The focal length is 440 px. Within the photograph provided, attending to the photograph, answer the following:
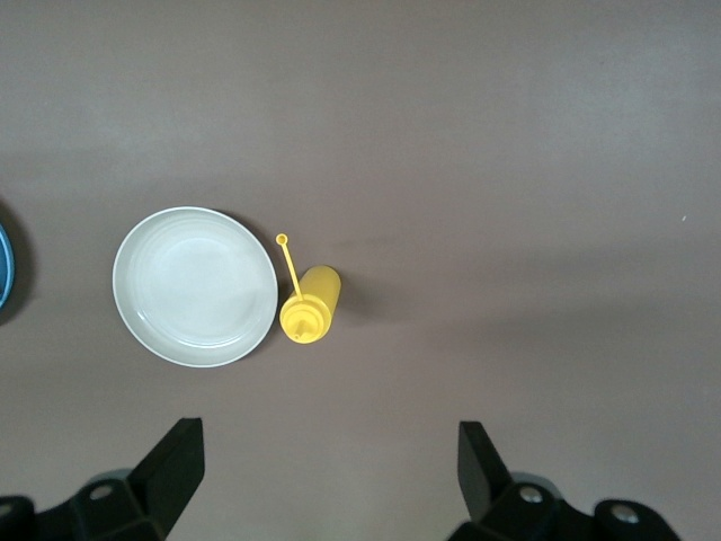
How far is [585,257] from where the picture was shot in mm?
528

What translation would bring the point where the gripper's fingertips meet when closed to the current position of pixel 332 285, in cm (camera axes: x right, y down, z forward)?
(-2.2, -4.5, 30.9)

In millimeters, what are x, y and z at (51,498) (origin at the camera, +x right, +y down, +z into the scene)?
(-444, 322, 615)

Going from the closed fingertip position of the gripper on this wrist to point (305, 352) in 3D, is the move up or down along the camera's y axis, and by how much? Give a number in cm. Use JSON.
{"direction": "down", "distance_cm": 4.3}

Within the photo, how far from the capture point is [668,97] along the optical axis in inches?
19.23

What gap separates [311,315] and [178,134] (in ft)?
0.94

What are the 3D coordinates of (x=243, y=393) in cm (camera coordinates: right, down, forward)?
(-15.8, 16.1, 57.6)

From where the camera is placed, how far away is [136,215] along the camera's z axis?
1.733 feet

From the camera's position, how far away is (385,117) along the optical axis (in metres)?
0.50

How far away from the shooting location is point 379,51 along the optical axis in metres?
0.48

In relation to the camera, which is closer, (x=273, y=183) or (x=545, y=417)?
(x=273, y=183)

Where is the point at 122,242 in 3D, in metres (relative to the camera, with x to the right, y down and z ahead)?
(-0.282, -0.034, 0.507)

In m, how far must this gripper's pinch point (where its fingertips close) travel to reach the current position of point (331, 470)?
0.49

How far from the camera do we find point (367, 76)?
489 millimetres

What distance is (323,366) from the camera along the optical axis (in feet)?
1.85

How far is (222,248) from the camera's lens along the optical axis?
529mm

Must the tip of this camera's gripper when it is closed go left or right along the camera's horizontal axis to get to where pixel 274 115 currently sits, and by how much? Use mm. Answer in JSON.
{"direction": "left", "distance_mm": 92}

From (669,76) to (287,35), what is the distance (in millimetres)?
429

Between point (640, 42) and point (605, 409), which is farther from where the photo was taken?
point (605, 409)

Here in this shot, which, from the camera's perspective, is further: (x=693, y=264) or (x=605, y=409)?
(x=605, y=409)

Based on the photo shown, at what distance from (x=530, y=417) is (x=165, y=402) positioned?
487 mm

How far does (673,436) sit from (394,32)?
62.5cm

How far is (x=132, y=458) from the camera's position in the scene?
599 millimetres

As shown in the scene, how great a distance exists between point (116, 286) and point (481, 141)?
1.527 ft

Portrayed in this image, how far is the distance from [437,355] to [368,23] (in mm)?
400
